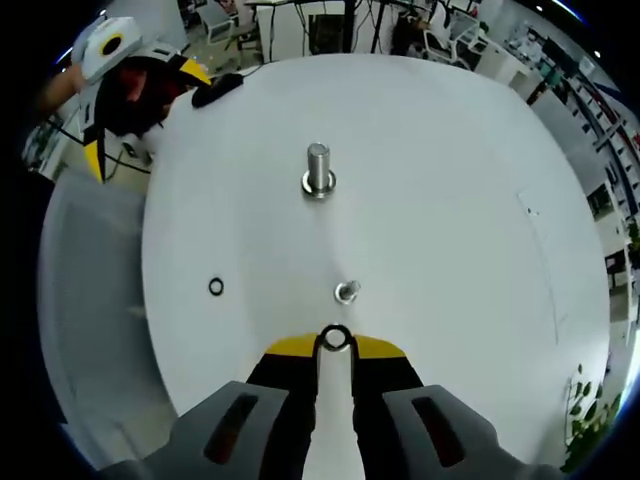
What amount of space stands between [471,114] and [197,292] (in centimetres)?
54.7

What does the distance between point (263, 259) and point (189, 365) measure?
0.487ft

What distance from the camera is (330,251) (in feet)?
0.677

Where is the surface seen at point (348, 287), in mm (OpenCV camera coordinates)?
(20, 40, 196)

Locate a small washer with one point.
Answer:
[335,328]

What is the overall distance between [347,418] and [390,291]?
5.42 inches

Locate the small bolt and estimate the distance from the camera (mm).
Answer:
[347,290], 195 mm

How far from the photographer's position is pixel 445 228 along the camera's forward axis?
217mm

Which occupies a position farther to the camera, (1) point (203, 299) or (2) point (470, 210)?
(2) point (470, 210)

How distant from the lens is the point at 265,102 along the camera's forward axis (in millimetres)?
277

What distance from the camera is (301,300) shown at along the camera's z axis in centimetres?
19.2

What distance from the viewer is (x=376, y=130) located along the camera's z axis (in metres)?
0.259

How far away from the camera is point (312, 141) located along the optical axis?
0.249m

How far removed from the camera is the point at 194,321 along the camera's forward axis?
0.591 feet

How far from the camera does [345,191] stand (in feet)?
0.743

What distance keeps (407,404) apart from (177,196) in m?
0.305

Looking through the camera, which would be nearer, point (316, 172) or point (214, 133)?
point (316, 172)

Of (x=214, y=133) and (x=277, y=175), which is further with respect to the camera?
(x=214, y=133)

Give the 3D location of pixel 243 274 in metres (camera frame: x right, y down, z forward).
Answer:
(-0.083, 0.030, 0.197)
